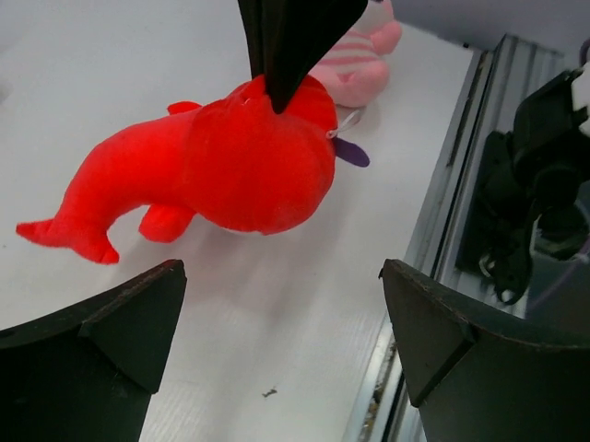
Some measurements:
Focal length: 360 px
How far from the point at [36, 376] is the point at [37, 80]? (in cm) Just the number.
48.5
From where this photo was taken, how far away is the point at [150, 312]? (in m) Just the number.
0.116
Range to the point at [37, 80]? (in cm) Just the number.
42.3
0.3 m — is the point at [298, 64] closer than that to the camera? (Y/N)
Y
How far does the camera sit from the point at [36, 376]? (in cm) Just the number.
6.6
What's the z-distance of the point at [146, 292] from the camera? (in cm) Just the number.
11.3
